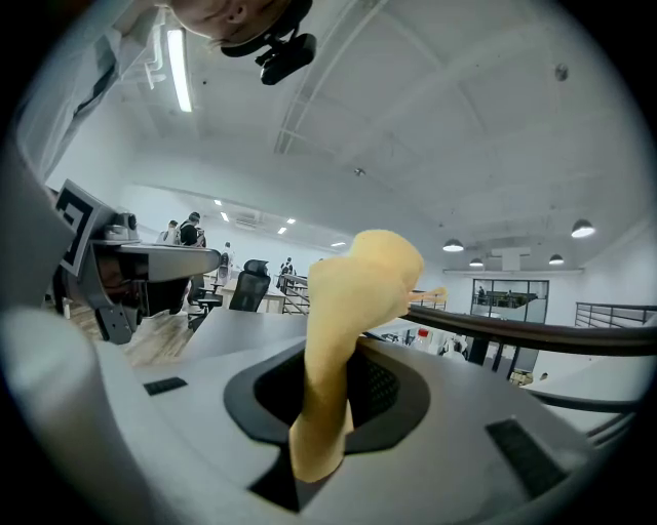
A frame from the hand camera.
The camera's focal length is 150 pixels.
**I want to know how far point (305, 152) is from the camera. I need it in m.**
2.79

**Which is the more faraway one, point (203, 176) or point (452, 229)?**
point (452, 229)

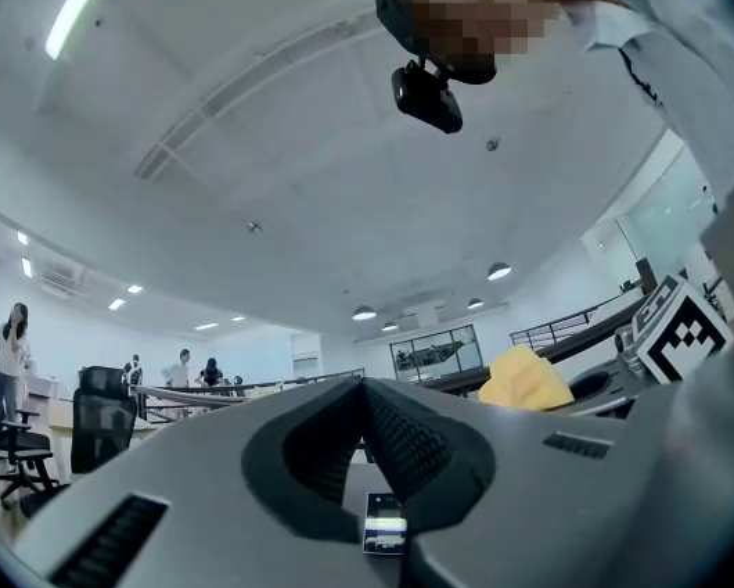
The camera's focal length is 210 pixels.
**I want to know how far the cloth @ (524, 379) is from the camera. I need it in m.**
0.18

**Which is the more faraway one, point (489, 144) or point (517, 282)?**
point (517, 282)

